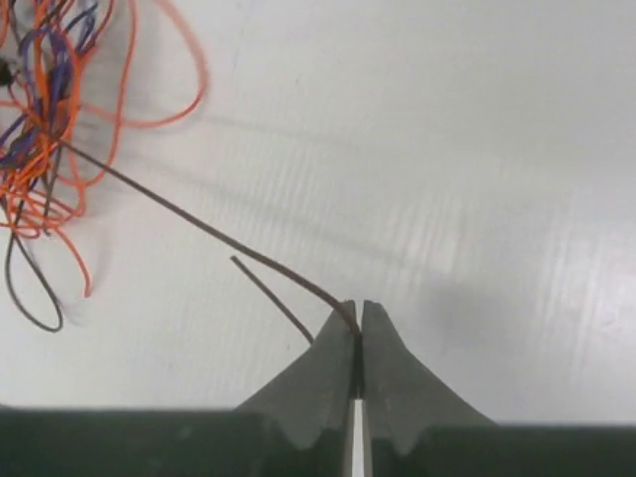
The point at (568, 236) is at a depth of 236 millimetres.
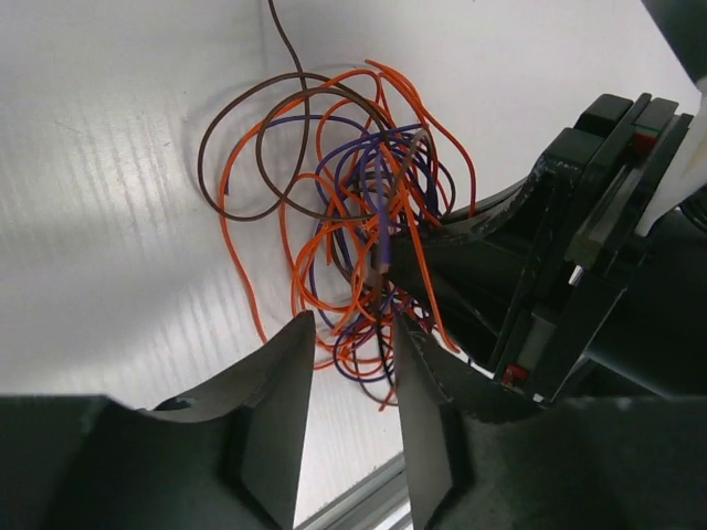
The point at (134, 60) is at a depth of 151 millimetres.
